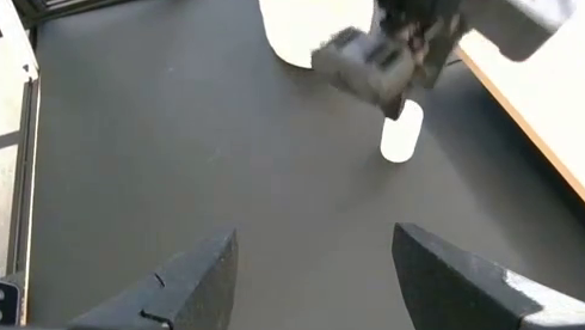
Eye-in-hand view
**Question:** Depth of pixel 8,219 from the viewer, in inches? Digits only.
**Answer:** 15.9

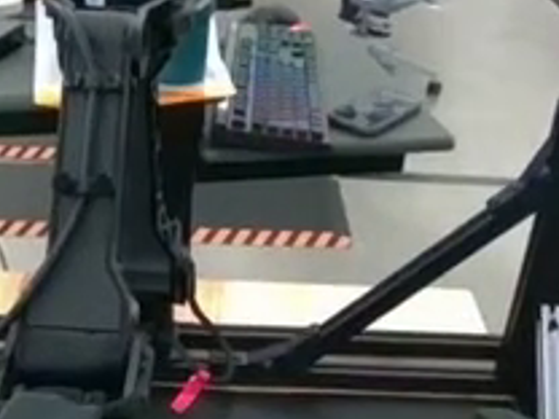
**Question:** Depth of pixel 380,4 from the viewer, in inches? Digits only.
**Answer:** 135.6

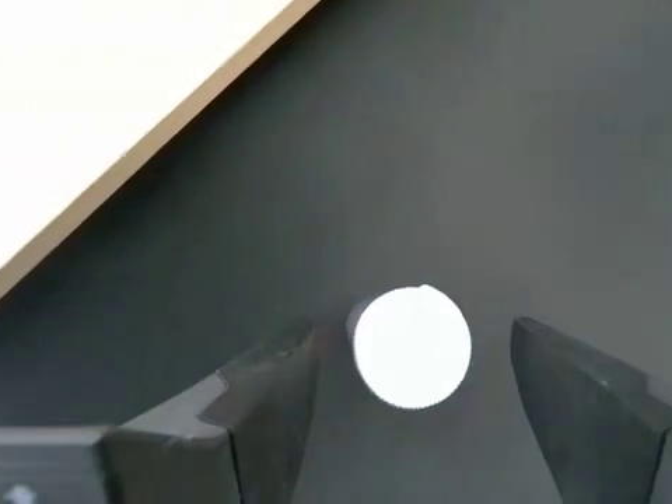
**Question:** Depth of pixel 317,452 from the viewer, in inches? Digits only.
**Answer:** 5.8

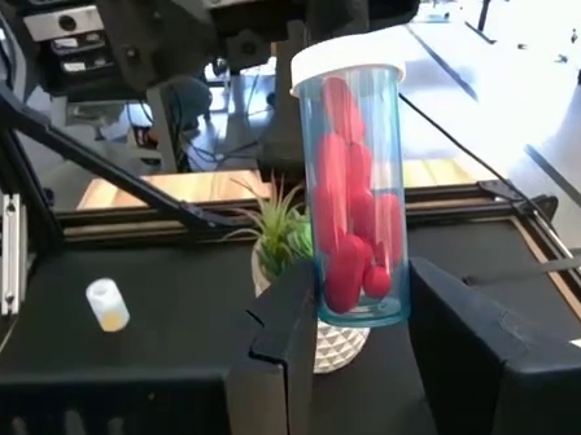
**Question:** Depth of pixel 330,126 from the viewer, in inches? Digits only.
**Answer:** 3.8

